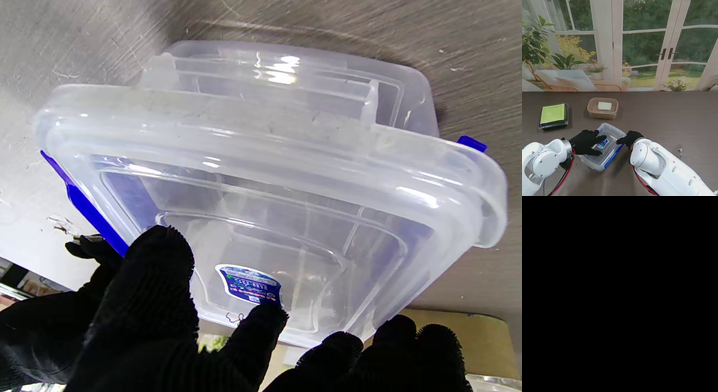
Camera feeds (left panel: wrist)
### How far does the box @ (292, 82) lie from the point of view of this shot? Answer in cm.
12.5 cm

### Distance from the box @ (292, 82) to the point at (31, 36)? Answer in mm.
146 mm

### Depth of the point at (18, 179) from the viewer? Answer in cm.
33.4 cm

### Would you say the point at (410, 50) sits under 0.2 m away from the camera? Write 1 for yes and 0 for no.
1

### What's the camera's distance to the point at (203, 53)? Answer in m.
0.133 m

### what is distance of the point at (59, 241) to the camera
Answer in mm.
470 mm

